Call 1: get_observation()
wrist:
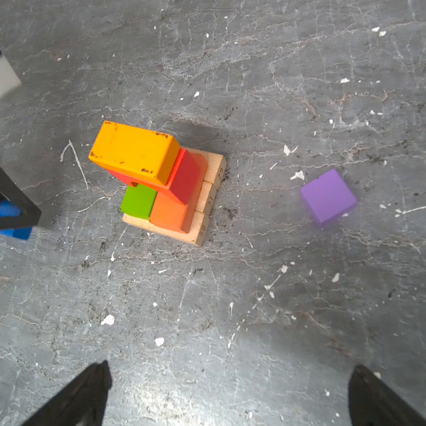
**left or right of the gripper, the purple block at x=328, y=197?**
Hmm, right.

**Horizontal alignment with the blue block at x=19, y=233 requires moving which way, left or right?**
Left, as far as I can tell.

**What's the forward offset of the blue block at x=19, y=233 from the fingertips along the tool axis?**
The blue block at x=19, y=233: 15 cm.

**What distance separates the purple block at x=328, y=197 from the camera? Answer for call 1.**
Close to 19 cm.

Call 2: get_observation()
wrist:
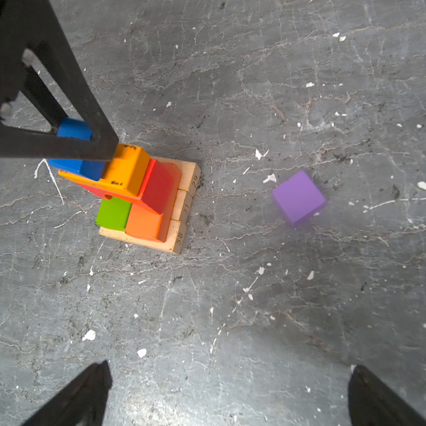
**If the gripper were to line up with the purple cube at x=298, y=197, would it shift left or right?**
Confirmed: right.

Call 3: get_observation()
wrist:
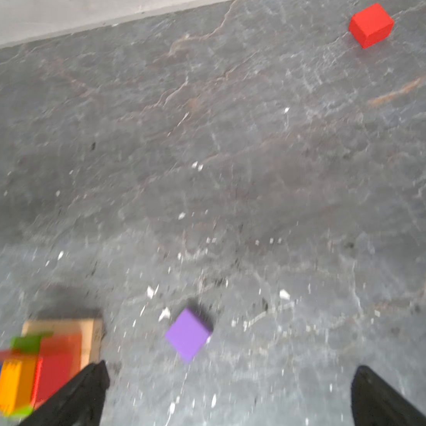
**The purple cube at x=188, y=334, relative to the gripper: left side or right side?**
The purple cube at x=188, y=334? left.

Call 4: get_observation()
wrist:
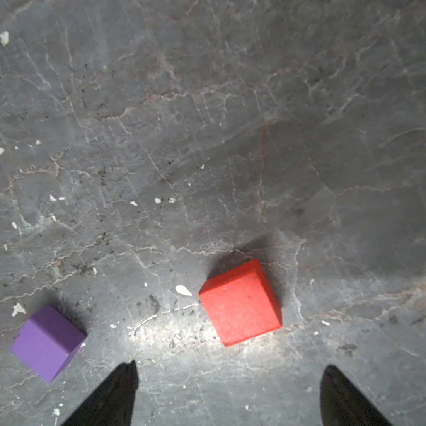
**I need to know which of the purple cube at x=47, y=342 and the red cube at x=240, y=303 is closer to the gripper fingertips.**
Closer one's the red cube.

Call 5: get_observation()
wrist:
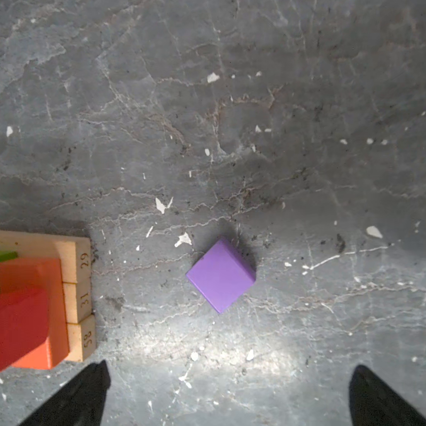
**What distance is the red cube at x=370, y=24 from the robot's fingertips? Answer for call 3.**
33 cm, roughly.

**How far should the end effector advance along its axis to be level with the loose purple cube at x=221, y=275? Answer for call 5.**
I'd say 6 cm.

